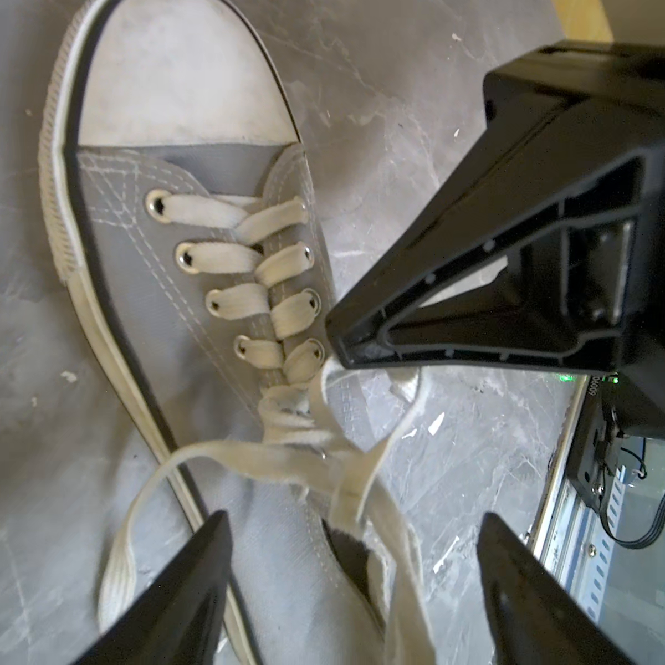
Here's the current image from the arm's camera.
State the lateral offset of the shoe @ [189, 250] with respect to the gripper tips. Best guess: 2.0in to the left.
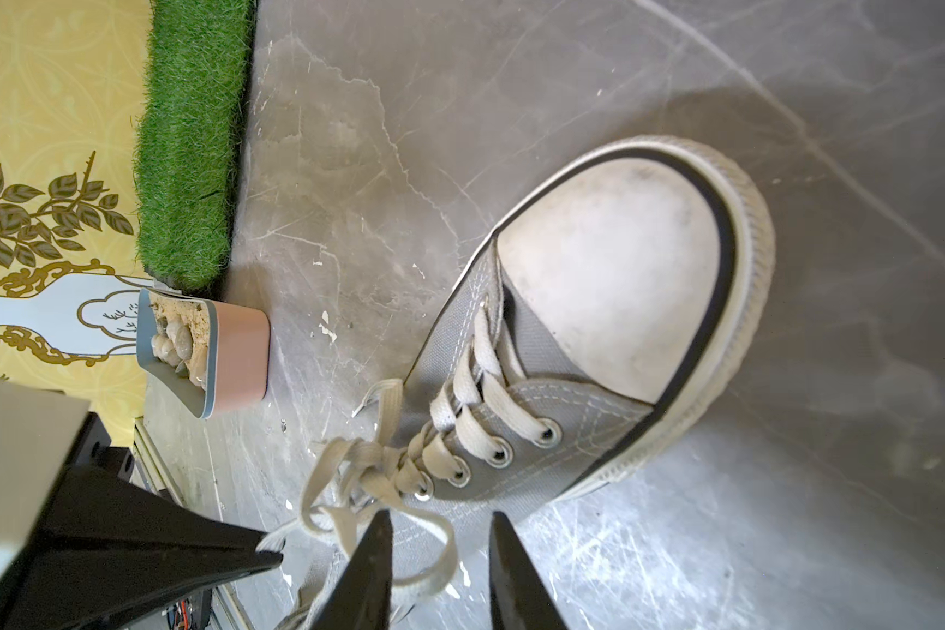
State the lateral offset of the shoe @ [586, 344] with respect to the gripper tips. Best guess: 1.7in to the right.
